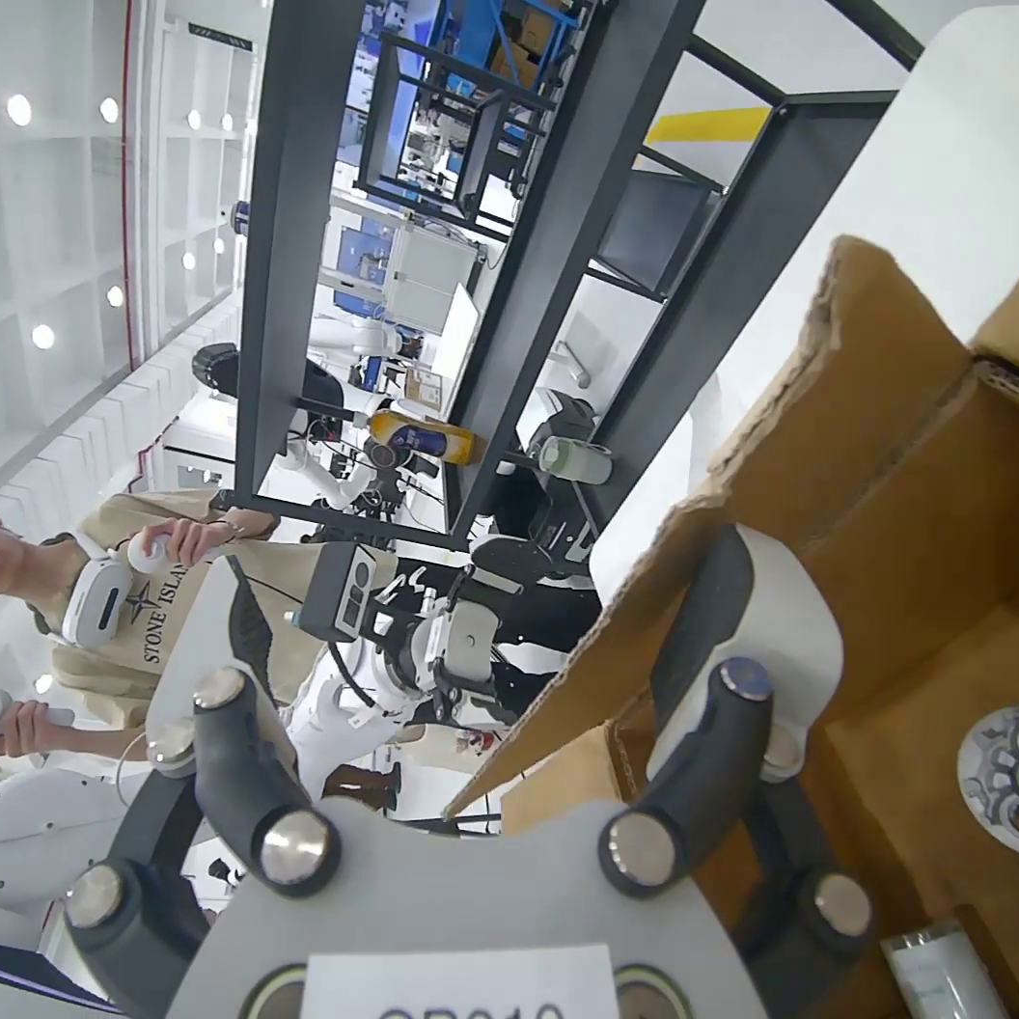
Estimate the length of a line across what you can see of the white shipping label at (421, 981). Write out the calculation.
Physical size ≈ 3.4 cm
Edge pixels: (306, 981), (614, 981)
Size in the image = 614 - 306 = 308 px
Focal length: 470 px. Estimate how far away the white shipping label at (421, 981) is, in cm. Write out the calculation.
Depth = focal length * physical size / size in the image = 470 * 3.4 / 308 = 5.2 cm
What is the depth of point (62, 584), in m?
0.767
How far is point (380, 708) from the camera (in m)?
0.430
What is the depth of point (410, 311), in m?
3.087
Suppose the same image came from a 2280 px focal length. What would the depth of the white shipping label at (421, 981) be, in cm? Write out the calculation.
Depth = focal length * physical size / size in the image = 2280 * 3.4 / 308 = 25.2 cm
